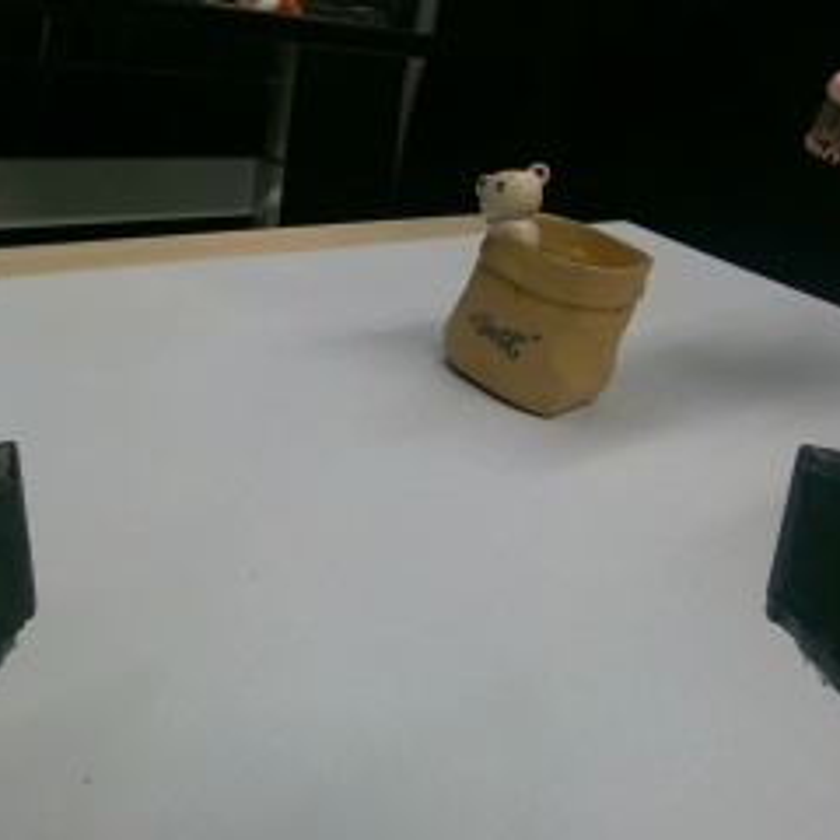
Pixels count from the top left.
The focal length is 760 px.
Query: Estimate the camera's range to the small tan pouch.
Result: In this image, the depth of the small tan pouch is roughly 0.344 meters.
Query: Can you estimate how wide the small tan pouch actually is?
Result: Edge to edge, the small tan pouch spans 0.075 meters.
